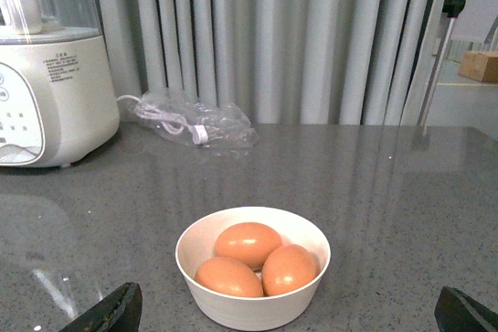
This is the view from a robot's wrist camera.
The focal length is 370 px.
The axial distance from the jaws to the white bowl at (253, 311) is 10.3 cm.
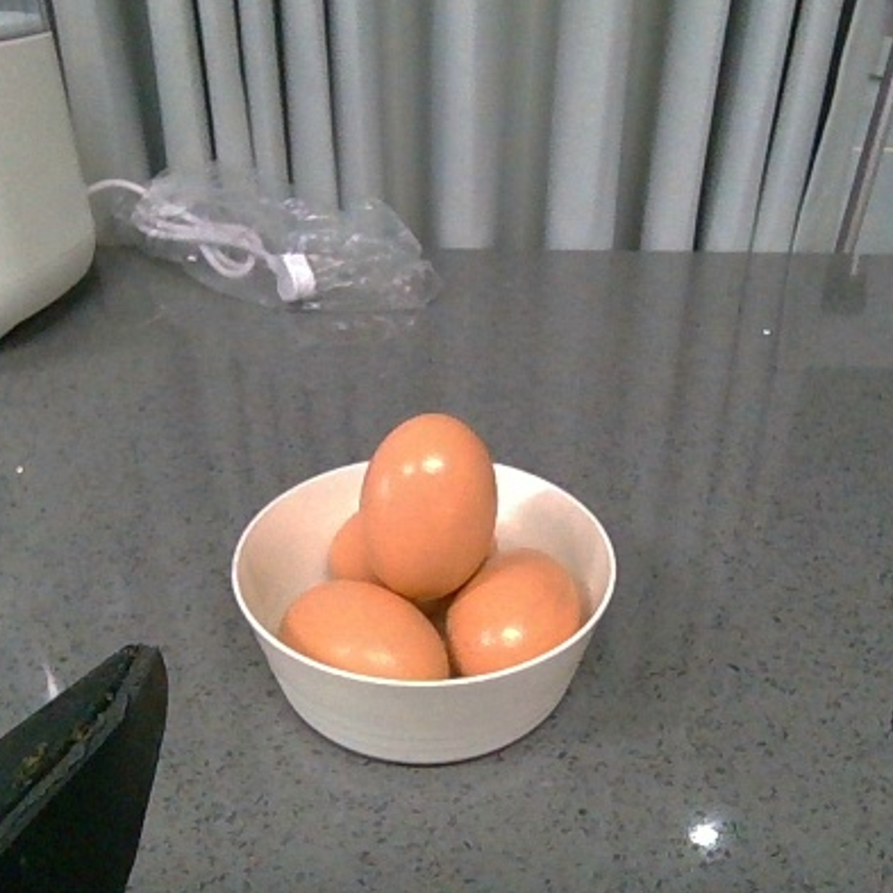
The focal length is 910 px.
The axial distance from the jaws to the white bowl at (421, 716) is 10.6 cm.
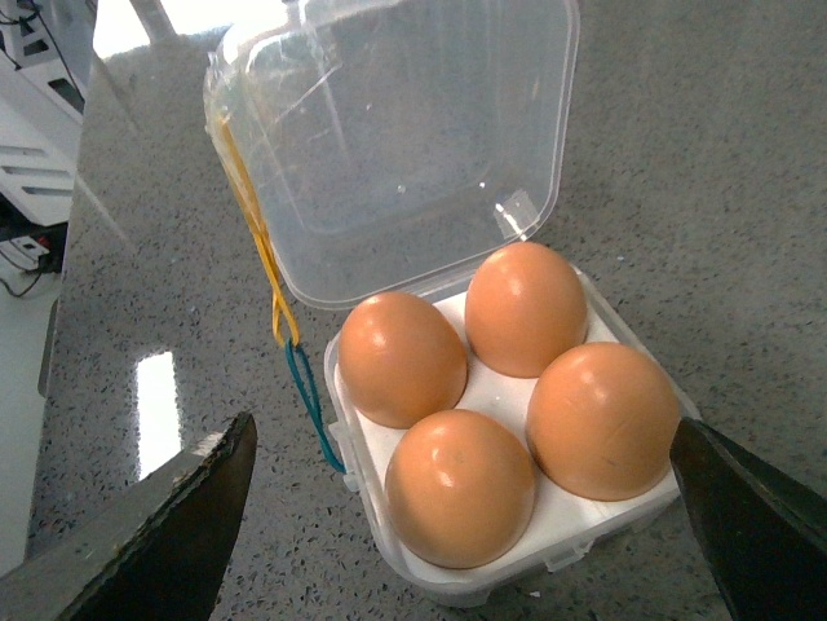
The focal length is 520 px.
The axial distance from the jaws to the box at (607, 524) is 1.8 cm.
